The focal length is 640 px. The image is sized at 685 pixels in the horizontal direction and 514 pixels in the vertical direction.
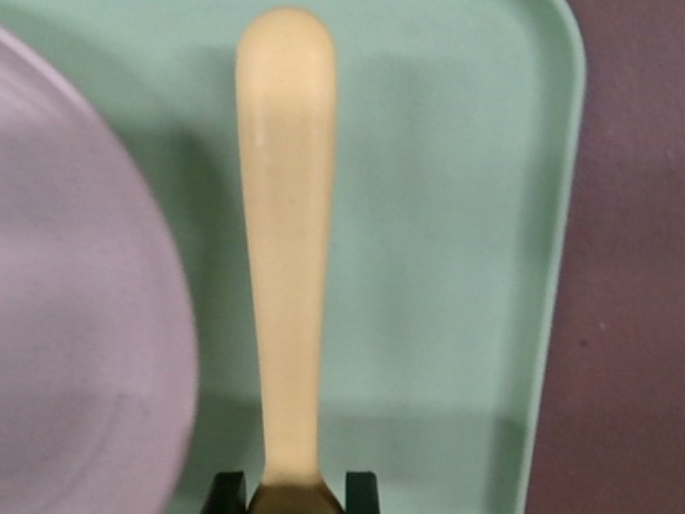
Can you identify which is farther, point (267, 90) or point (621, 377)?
point (621, 377)

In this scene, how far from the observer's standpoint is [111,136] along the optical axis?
6.84 inches

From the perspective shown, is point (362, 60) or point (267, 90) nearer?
point (267, 90)

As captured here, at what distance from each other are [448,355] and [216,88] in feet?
0.34

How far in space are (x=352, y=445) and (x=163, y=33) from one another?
0.440 feet

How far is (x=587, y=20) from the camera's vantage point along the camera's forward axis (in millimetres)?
182

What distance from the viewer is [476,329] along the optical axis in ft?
0.64

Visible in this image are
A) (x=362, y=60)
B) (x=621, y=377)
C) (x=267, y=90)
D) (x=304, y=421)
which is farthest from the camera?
(x=621, y=377)

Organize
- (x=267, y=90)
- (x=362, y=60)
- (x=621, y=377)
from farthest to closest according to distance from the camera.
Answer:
(x=621, y=377), (x=362, y=60), (x=267, y=90)

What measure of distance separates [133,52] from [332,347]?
0.10 m

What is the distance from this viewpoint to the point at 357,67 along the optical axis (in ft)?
0.59

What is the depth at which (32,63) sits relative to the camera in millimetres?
172

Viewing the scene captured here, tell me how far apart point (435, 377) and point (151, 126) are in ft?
0.37

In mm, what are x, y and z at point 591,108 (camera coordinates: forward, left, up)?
(187, -72, 43)

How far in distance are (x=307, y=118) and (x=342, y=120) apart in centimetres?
6.5

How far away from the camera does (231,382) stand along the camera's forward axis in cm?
19.6

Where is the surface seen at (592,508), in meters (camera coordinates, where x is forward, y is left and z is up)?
(0.210, -0.083, -0.083)

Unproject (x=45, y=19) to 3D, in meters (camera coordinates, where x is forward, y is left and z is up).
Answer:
(0.177, 0.082, 0.066)

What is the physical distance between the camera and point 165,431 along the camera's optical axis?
0.20 m

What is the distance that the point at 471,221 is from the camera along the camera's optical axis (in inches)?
7.44

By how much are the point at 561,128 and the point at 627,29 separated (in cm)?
3.5

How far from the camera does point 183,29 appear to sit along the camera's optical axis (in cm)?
17.8

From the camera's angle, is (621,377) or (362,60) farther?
(621,377)
